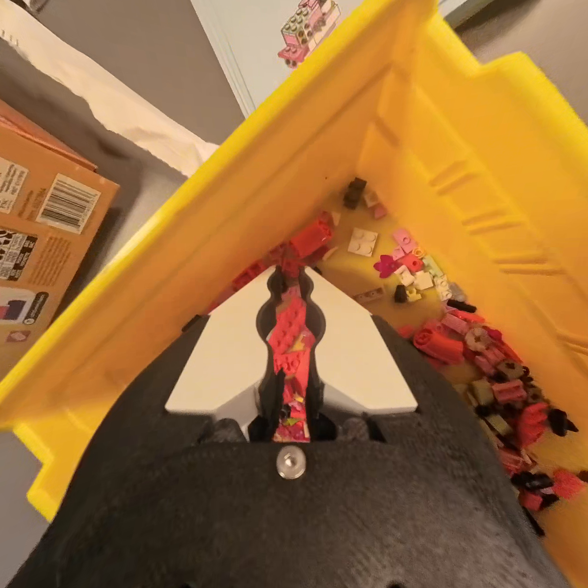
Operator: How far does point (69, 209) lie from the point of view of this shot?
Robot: 15.8 cm
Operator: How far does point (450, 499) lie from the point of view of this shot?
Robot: 4.5 cm
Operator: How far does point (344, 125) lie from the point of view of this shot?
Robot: 9.9 cm
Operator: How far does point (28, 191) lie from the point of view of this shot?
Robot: 14.0 cm
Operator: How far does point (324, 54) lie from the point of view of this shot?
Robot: 6.5 cm
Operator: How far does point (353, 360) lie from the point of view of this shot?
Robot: 7.7 cm
